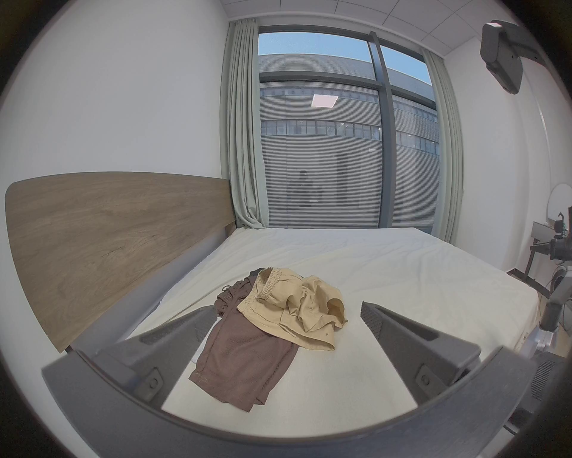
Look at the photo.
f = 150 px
Q1. Please report the distance between the lens and the surface at (173, 166). No need to be exact. Reply in plain English.
A1. The surface at (173, 166) is at a depth of 65 cm.

Q2. Please report the distance between the lens and the surface at (326, 146). No need to be exact. Reply in plain English.
A2. The surface at (326, 146) is at a depth of 142 cm.

Q3. Please report the distance between the lens and the surface at (384, 244). No need to be exact. Reply in plain English.
A3. The surface at (384, 244) is at a depth of 103 cm.

Q4. Please report the distance between the lens and the surface at (370, 143). No need to be exact. Reply in plain English.
A4. The surface at (370, 143) is at a depth of 141 cm.

Q5. Please report the distance between the lens and the surface at (184, 231). No need to be exact. Reply in plain English.
A5. The surface at (184, 231) is at a depth of 70 cm.

Q6. Please report the distance between the lens and the surface at (305, 173). No need to be exact. Reply in plain English.
A6. The surface at (305, 173) is at a depth of 149 cm.

Q7. Distance from camera to the surface at (400, 291): does it exceed 20 cm?
A7. yep

Q8. How much is the distance from the surface at (184, 231) to the surface at (305, 173)? No need to be exact. Reply in plain English.
A8. As the crow flies, the surface at (184, 231) to the surface at (305, 173) is 121 cm.

